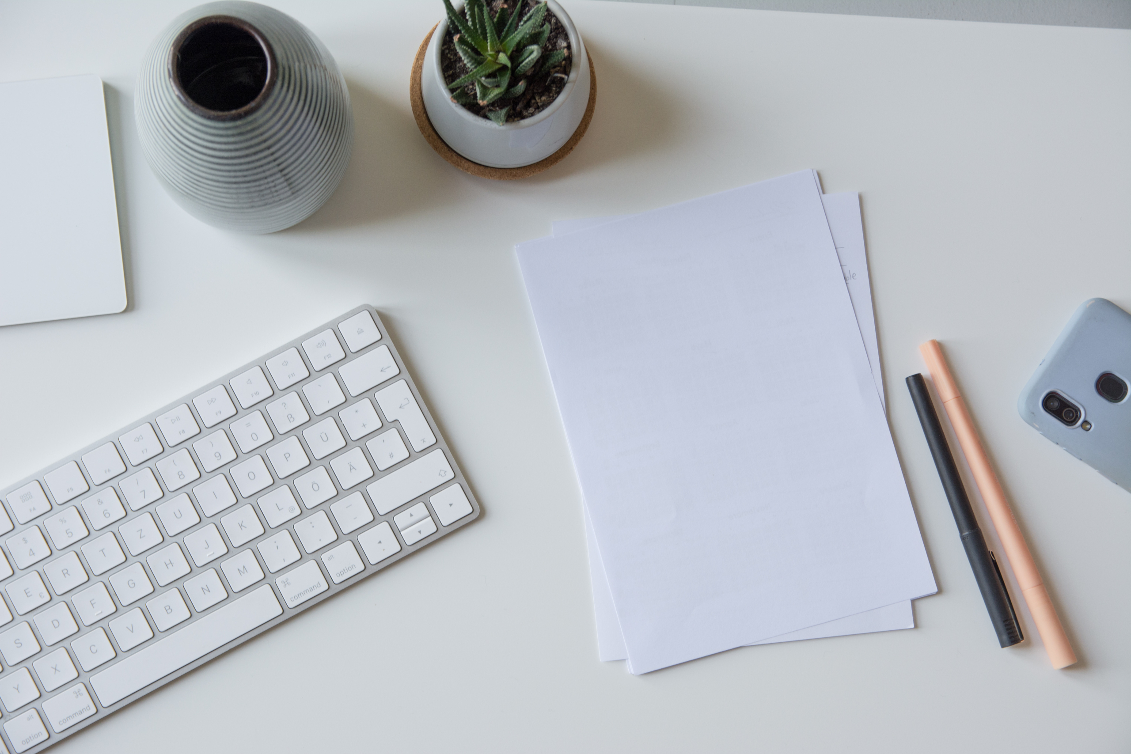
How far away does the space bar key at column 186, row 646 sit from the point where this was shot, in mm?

about 403 mm

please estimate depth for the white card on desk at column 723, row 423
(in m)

about 0.429 m

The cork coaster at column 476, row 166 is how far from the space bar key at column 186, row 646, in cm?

about 25.7 cm

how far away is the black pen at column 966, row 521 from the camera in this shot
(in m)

about 0.428 m

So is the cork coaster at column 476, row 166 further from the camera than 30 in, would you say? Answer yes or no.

no

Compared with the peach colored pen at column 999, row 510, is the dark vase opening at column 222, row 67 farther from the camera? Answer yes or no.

no

